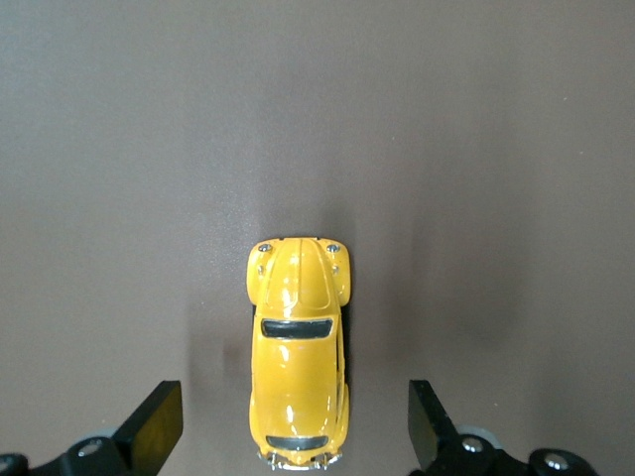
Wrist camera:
1. Please tell me the depth of the surface at (199, 196) as seen from the camera.
186 mm.
2. Give me the direct distance from the surface at (52, 271) to the surface at (265, 221).
Straight line: 107 mm.
3. How far does the surface at (52, 271) lie from the point of view of this shot?
It's roughly 185 mm from the lens.
4. What depth does the camera see the surface at (356, 273) at?
That's 187 mm.
